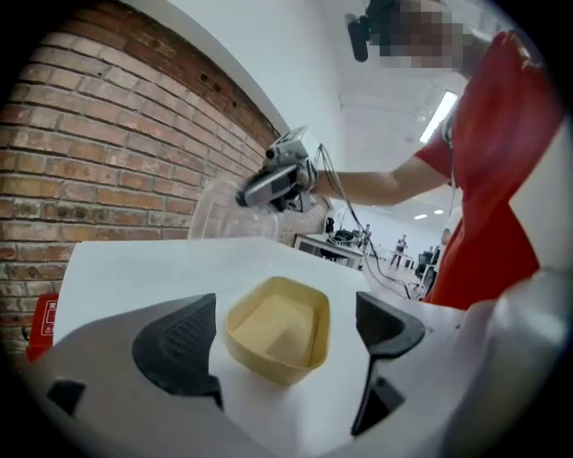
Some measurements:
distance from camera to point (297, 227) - 169 centimetres.
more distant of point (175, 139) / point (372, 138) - Point (372, 138).
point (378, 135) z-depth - 229 centimetres.
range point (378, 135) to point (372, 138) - 16 centimetres.
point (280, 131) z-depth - 76 centimetres.
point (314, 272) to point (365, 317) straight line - 40 centimetres.
